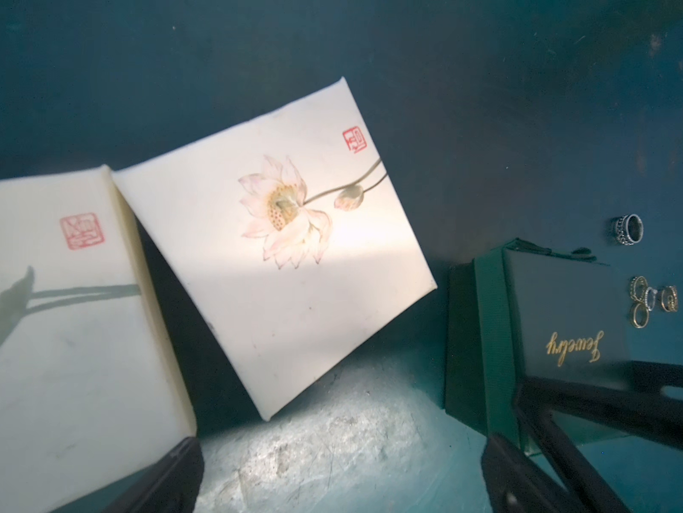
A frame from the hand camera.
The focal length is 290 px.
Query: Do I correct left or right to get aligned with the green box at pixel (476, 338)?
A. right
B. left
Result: A.
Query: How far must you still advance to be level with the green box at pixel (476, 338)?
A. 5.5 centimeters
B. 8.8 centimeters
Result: A.
